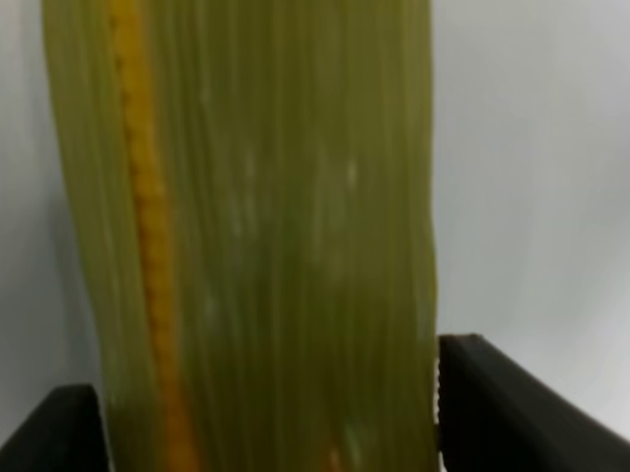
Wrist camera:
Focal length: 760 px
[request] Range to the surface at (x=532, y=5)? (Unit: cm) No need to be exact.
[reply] 14 centimetres
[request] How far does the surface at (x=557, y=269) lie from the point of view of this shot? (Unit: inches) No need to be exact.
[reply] 6 inches
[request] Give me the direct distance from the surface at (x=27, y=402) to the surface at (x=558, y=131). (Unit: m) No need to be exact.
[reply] 0.11 metres
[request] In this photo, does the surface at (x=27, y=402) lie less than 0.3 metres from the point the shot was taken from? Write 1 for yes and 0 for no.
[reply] 1
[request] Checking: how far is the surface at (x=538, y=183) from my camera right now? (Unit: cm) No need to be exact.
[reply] 15 centimetres
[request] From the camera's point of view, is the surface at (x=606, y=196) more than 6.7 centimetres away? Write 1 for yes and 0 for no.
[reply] 1
